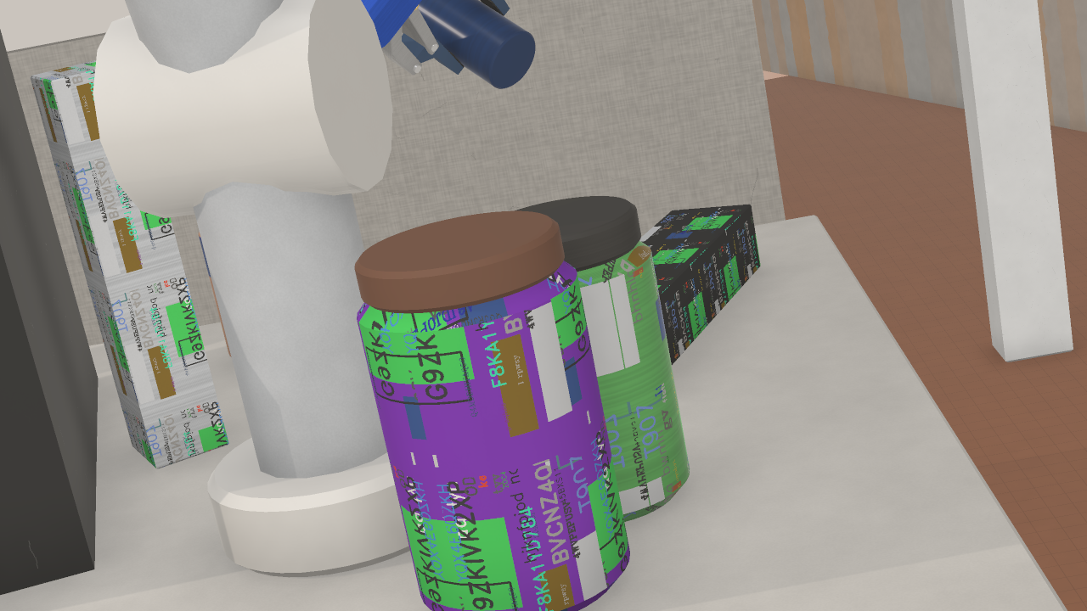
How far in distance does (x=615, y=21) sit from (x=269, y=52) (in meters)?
0.742

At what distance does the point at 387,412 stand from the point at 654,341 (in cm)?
12.2

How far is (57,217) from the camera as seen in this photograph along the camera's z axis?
1.386m

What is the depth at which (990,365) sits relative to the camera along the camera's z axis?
2653 mm

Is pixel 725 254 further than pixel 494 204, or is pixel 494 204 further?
pixel 494 204

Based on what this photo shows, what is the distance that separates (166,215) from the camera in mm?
683

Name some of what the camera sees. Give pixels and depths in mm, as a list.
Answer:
- jar (492, 414): 571 mm

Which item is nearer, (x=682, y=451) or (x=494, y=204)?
(x=682, y=451)

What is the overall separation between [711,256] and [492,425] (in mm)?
346

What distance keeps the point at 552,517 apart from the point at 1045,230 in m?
2.149

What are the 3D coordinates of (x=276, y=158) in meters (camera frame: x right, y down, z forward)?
(-0.101, -0.055, 0.635)

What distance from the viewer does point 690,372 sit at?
0.822 meters

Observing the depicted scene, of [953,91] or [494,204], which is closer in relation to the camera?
[494,204]

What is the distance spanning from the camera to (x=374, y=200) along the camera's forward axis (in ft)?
4.531

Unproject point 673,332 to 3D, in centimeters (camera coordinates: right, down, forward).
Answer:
(6.4, 1.3, 83.9)

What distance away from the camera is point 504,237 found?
0.585 m

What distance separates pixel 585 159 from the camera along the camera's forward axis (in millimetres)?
1370

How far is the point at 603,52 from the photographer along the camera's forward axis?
4.413 feet
